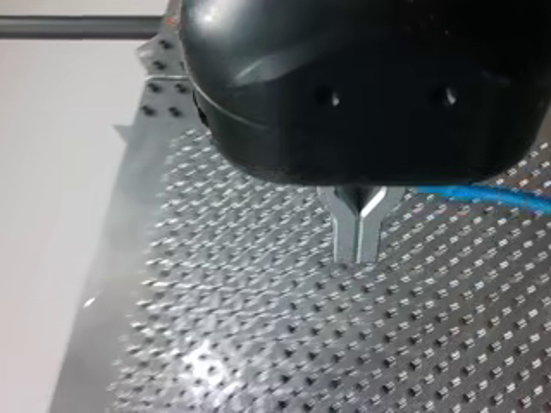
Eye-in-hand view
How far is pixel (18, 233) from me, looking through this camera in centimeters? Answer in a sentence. Pixel (18, 233) is at a depth of 53.0 cm.
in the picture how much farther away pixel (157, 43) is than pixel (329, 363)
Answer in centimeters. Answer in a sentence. The additional distance from the camera to pixel (157, 43), beyond pixel (329, 363), is 19.2 cm.
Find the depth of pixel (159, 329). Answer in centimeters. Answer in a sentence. The camera's distance to pixel (159, 329) comes out to 45.3 cm.
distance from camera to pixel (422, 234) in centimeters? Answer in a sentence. Pixel (422, 234) appears at a camera distance of 44.7 cm.
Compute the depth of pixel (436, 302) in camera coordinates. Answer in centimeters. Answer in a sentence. The distance from the camera to pixel (436, 302) is 41.9 cm.
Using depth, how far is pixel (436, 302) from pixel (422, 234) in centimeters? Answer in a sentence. Pixel (436, 302) and pixel (422, 234) are 6.1 cm apart.
